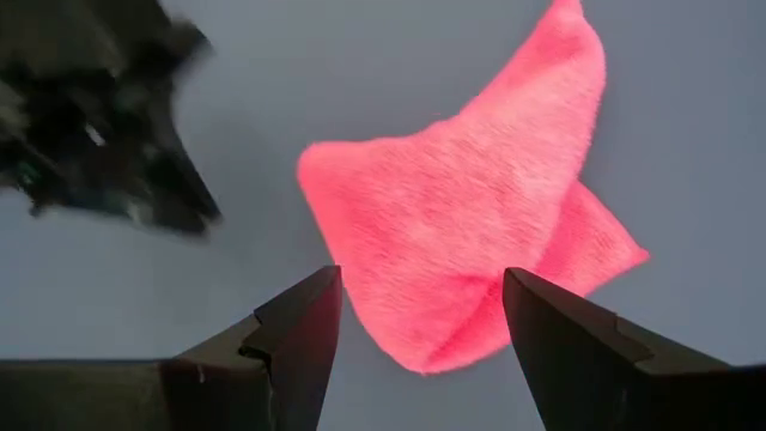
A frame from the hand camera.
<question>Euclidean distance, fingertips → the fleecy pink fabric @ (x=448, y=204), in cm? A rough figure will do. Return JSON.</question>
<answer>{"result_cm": 13}</answer>
